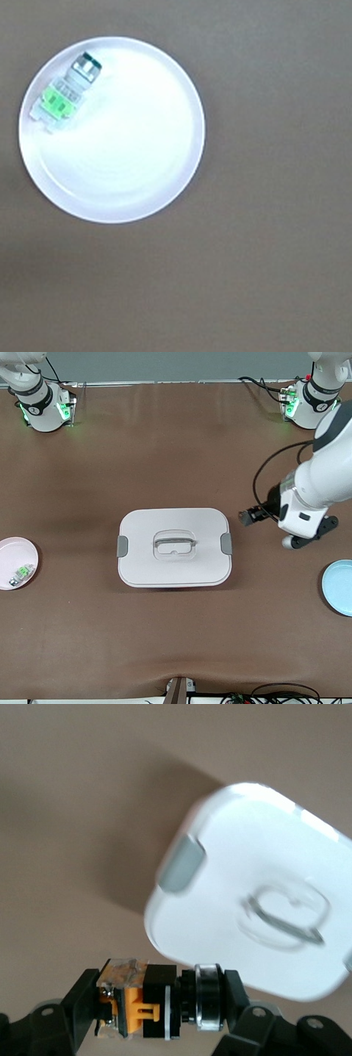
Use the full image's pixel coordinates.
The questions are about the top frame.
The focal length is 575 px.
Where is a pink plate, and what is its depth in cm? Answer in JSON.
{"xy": [130, 154], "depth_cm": 58.3}
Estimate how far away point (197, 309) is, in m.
0.605
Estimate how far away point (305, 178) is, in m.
0.585
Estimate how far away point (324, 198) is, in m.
0.587
